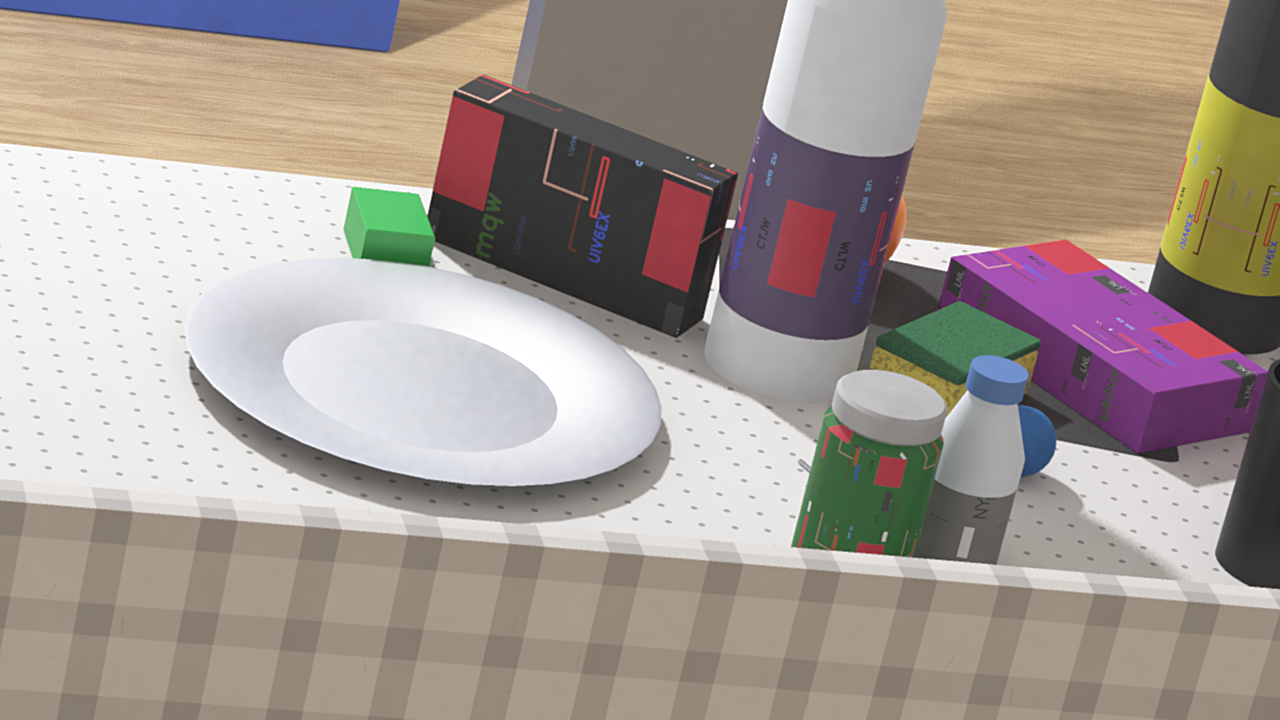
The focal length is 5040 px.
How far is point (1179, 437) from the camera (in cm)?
291.1
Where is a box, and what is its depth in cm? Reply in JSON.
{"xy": [1111, 346], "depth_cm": 292.2}
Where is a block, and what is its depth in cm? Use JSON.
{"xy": [388, 226], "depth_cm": 288.7}
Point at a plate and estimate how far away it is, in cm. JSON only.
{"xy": [423, 371], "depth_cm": 278.5}
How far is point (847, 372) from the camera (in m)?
2.87
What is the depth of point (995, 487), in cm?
258.7
